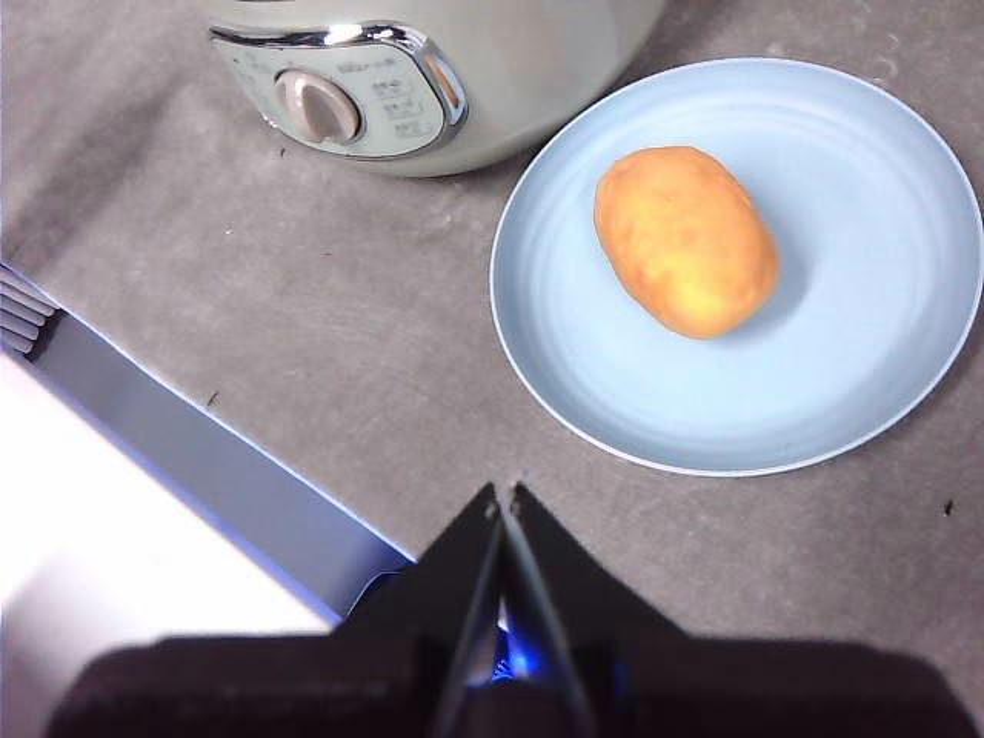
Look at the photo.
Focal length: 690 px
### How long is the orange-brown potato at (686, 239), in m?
0.084 meters

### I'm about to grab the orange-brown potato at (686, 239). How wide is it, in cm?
5.8 centimeters

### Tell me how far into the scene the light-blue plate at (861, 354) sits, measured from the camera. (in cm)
28.4 centimeters

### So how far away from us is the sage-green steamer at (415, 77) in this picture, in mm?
293 millimeters

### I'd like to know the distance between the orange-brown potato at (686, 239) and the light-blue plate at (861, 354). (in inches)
3.5 inches

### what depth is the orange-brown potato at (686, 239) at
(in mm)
266 millimeters

